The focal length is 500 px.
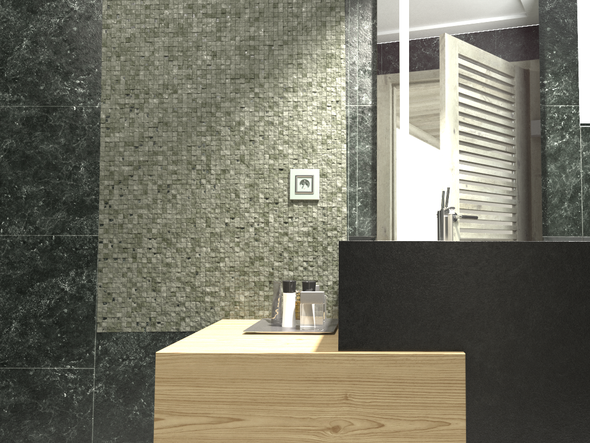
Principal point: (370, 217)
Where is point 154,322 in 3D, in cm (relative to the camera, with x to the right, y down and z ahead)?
(-90, 44, 209)

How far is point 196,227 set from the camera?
2111 millimetres

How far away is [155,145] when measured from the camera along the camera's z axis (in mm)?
2133

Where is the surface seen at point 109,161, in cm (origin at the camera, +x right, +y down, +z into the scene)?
(-111, -24, 213)

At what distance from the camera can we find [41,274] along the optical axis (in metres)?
2.11

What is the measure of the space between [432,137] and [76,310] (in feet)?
5.40

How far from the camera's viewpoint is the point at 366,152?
6.98 ft

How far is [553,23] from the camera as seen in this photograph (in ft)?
7.06

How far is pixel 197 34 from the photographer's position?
2.16 metres

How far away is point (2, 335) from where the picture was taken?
6.87ft

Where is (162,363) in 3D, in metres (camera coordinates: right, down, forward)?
(-0.60, 0.42, 1.45)

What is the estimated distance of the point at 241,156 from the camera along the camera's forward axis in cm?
213

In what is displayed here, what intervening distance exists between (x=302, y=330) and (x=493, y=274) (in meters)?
0.73

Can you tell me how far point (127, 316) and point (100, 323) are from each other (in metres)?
0.11

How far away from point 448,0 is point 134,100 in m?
1.40

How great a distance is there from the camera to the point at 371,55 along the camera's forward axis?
215 cm

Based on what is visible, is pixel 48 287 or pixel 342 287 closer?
pixel 342 287

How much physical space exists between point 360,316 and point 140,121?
1349 millimetres

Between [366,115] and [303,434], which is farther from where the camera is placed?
[366,115]

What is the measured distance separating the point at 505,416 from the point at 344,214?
1009 millimetres

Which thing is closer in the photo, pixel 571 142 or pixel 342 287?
pixel 342 287
